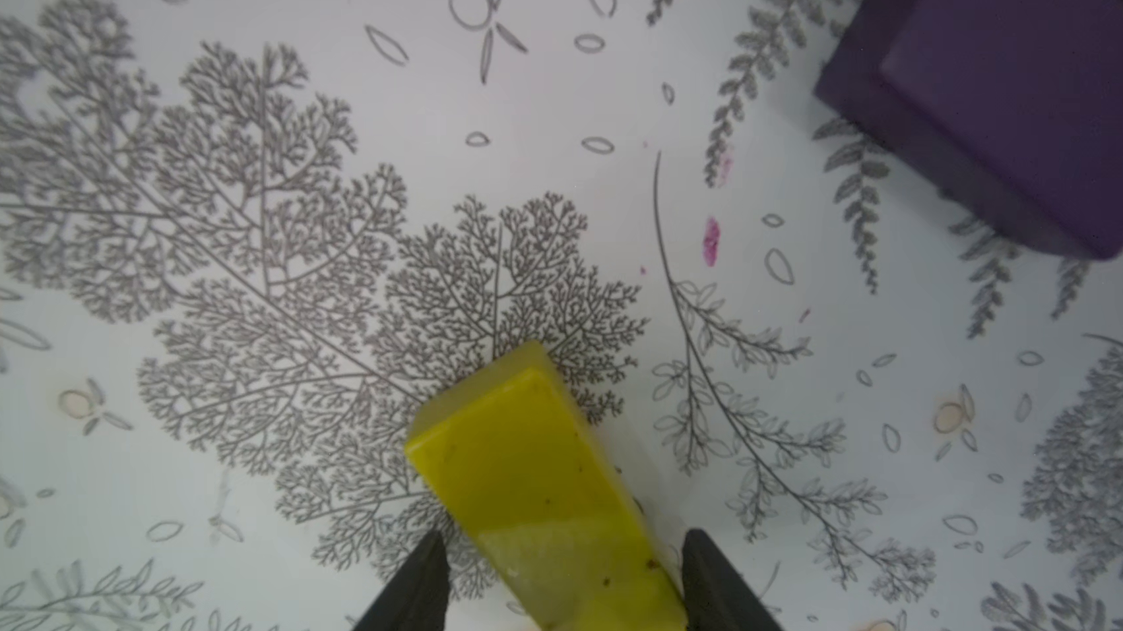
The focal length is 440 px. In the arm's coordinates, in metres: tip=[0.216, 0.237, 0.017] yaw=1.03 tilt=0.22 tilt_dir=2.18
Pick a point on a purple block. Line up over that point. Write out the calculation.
Purple block: pixel (1003, 70)
Going straight down, the gripper lands at: (560, 555)
Error right in the picture ~ 0.068 m
Error up in the picture ~ 0.089 m
Picture right, in the arm's axes = (cos(yaw), sin(yaw)) = (cos(1.03), sin(1.03)) = (0.515, 0.857)
Picture up, in the arm's axes = (-sin(yaw), cos(yaw)) = (-0.857, 0.515)
Move = error right * picture right + error up * picture up = 0.068 * (0.515, 0.857) + 0.089 * (-0.857, 0.515) = (-0.041, 0.104) m
Goal = tip + move = (0.216, 0.237) + (-0.041, 0.104) = (0.175, 0.341) m
Length of the move = sqrt((-0.041)**2 + 0.104**2) = 0.112 m
Lined up before the move (within 0.02 m)? 0.112 >= 0.02, so no
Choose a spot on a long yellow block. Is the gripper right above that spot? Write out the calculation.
Long yellow block: pixel (506, 454)
Going straight down, the gripper lands at: (560, 555)
Error right in the picture ~ -0.011 m
Error up in the picture ~ 0.028 m
Picture right, in the arm's axes = (cos(yaw), sin(yaw)) = (cos(1.03), sin(1.03)) = (0.515, 0.857)
Picture up, in the arm's axes = (-sin(yaw), cos(yaw)) = (-0.857, 0.515)
Move = error right * picture right + error up * picture up = -0.011 * (0.515, 0.857) + 0.028 * (-0.857, 0.515) = (-0.030, 0.005) m
Goal = tip + move = (0.216, 0.237) + (-0.030, 0.005) = (0.186, 0.242) m
Length of the move = sqrt((-0.030)**2 + 0.005**2) = 0.030 m
Lined up (within 0.02 m)? 0.030 >= 0.02, so no
